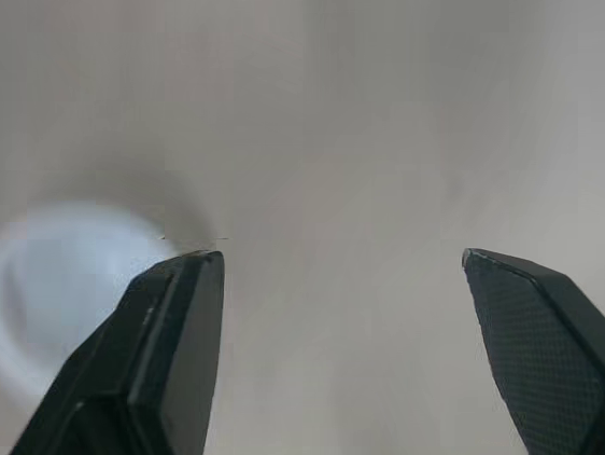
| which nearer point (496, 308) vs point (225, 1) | point (496, 308) |
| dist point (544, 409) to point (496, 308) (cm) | 2.1 |
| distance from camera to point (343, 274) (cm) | 13.5 |
